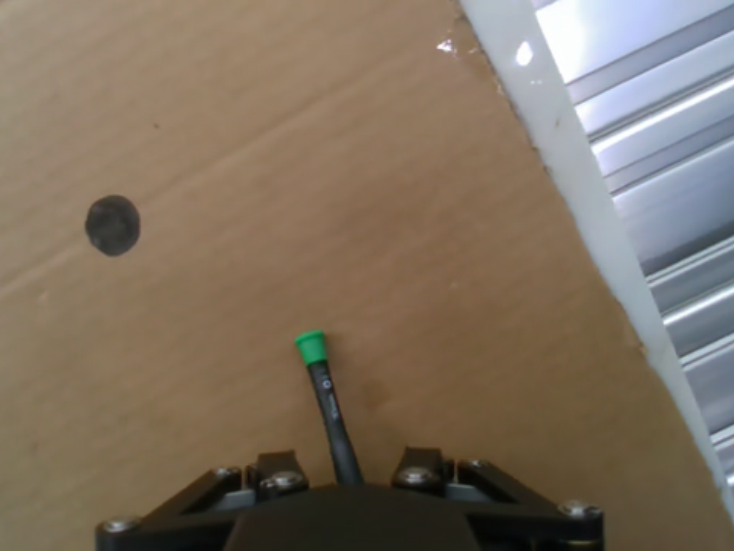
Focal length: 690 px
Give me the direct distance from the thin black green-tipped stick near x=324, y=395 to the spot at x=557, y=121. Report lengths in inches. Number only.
5.5
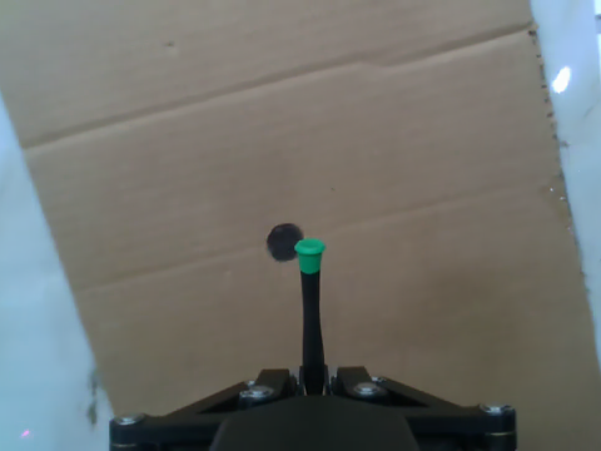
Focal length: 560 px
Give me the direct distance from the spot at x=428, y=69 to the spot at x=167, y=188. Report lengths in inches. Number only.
6.3
